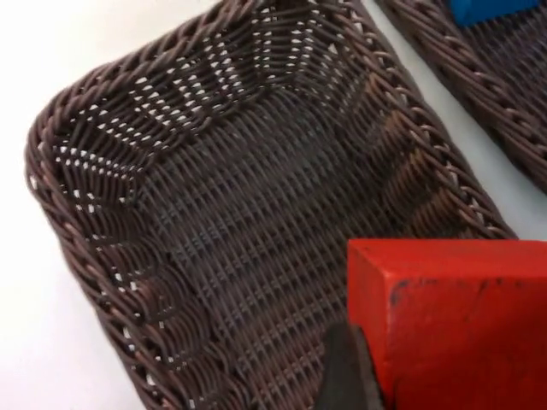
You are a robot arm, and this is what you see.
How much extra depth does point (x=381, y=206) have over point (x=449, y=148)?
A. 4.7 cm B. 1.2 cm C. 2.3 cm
A
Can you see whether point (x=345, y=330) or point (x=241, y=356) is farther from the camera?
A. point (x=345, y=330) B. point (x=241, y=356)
B
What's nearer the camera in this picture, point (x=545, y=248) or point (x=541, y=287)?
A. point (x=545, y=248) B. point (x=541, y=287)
B
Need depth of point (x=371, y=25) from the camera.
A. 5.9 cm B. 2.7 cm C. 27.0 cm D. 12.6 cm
C
